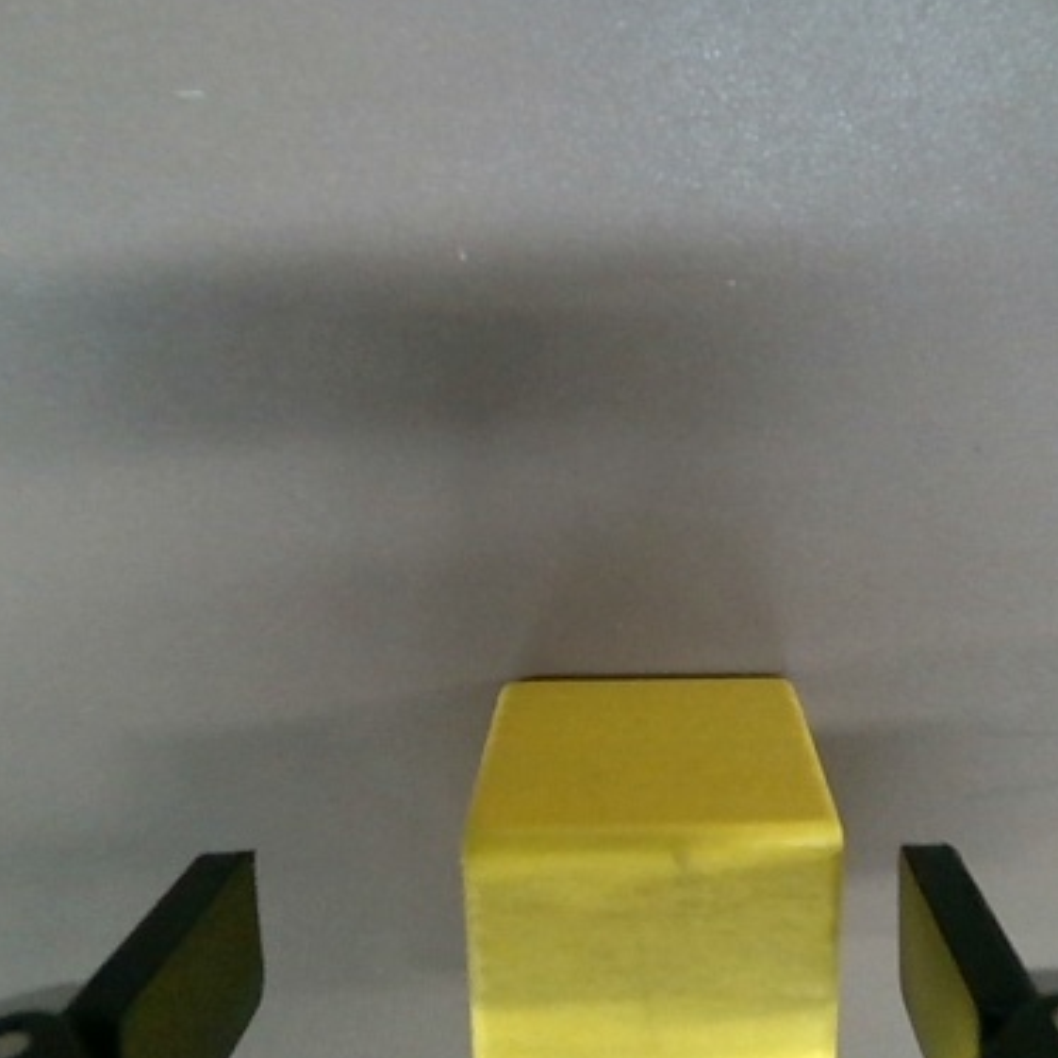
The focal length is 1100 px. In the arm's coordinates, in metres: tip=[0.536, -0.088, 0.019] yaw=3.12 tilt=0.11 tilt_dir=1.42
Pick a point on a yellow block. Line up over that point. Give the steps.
Yellow block: at (652, 903)
Where the gripper would land: (579, 869)
Offset right in the image ≈ 0.012 m
Offset up in the image ≈ 0.007 m (measured in the arm's xy plane; from this camera angle, the point appears below the landing spot)
Image right, in the arm's axes = (cos(yaw), sin(yaw)) = (cos(3.12), sin(3.12)) = (-1.000, 0.022)
Image up, in the arm's axes = (-sin(yaw), cos(yaw)) = (-0.022, -1.000)
Move = offset right × image right + offset up × image up = 0.012 × (-1.000, 0.022) + 0.007 × (-0.022, -1.000) = (-0.012, -0.007) m
Target = tip + move = (0.536, -0.088) + (-0.012, -0.007) = (0.524, -0.095) m
Length of the move = √((-0.012)² + (-0.007)²) = 0.014 m
Lined up to begin with (within 0.02 m)? 0.014 < 0.02, so yes
